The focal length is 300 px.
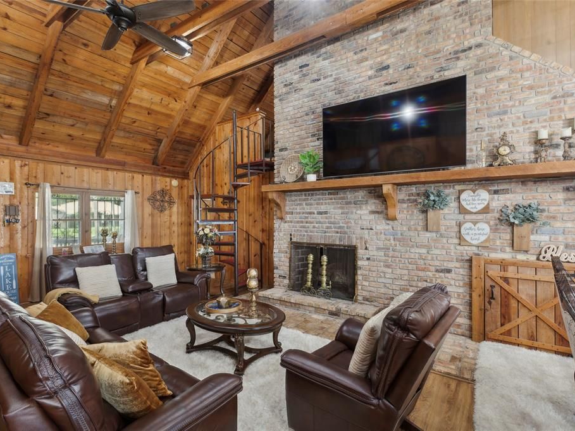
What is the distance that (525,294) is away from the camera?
3.06 meters

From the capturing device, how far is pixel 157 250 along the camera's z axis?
4.65 metres

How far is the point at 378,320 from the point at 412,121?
111 inches

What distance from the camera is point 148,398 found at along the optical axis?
128 cm

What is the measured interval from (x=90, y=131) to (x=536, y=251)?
23.3 feet

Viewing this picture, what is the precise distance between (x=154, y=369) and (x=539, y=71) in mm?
4197

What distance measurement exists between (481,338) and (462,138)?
7.18 ft

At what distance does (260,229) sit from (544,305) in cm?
477

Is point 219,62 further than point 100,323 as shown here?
Yes

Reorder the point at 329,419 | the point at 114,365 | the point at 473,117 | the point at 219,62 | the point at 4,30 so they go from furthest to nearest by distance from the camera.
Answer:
the point at 219,62, the point at 4,30, the point at 473,117, the point at 329,419, the point at 114,365

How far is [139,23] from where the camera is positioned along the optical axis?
9.19 ft

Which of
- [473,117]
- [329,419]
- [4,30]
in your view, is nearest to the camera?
[329,419]

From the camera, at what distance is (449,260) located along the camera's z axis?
351 centimetres

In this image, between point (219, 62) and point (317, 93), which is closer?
point (317, 93)

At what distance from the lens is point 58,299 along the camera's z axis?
311 cm

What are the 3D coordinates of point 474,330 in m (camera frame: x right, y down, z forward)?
(2.04, 1.26, 3.30)

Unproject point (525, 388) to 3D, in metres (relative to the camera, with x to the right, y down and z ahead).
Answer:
(1.86, 1.35, 2.36)

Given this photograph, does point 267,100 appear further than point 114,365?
Yes

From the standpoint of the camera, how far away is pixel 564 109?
296 cm

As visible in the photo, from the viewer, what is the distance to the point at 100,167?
6181 millimetres

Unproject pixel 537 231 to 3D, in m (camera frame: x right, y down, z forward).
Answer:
(2.53, 0.16, 3.06)

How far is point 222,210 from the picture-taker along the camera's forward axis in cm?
530

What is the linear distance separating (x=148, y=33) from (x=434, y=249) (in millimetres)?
3856
